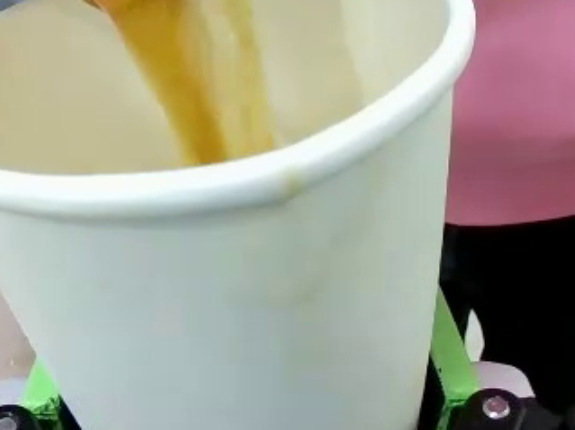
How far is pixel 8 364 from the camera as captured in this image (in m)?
0.292

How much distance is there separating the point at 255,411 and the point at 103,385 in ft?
0.064

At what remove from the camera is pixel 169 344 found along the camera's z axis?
0.071 m

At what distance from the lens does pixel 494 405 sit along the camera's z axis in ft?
0.331

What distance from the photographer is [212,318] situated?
2.69 inches

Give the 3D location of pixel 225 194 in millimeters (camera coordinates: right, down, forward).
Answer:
(-5, -2, 57)

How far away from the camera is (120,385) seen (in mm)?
78

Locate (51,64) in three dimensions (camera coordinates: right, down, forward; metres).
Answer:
(-0.042, -0.027, 0.110)

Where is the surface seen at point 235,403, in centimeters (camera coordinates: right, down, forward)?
(-0.6, 2.3, 7.9)

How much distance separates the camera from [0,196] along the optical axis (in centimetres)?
6.0

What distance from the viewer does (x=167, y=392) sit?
0.078 metres

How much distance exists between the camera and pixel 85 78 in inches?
4.55

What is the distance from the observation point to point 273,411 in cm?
8.1
